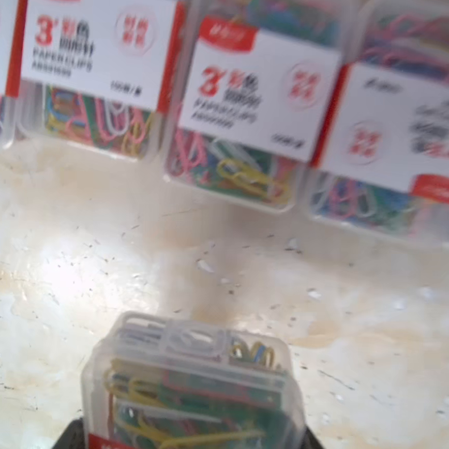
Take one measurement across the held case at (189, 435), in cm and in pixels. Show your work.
True size ≈ 5.0 cm
Endpoints: (85, 435), (303, 435)
Apparent size = 303 − 85 = 218 px
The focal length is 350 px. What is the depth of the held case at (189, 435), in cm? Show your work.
Depth = focal length × true size ÷ apparent size = 350 × 5.0 ÷ 218 = 8.0 cm
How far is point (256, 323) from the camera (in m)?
0.162
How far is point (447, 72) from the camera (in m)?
0.111
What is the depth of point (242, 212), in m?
0.150
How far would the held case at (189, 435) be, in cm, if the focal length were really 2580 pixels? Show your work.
Depth = focal length × true size ÷ apparent size = 2580 × 5.0 ÷ 218 = 59.2 cm
